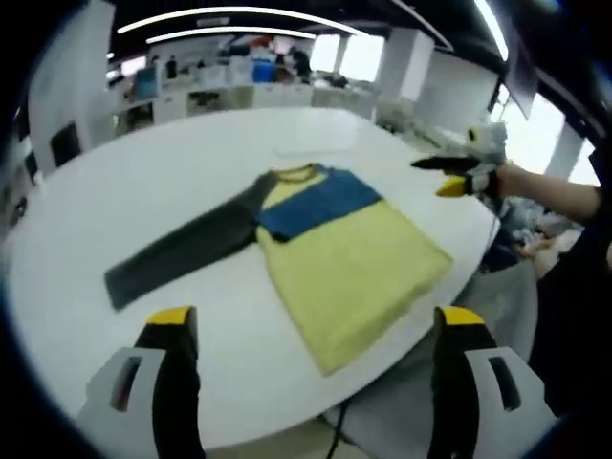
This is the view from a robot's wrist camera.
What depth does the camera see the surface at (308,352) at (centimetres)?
23.2 centimetres
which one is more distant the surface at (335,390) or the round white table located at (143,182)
the round white table located at (143,182)
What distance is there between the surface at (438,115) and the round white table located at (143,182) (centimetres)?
545.2 centimetres
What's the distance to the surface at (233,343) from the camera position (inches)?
8.7 inches
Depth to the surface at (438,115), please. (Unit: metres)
3.729 metres
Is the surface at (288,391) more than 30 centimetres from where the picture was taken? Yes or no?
no
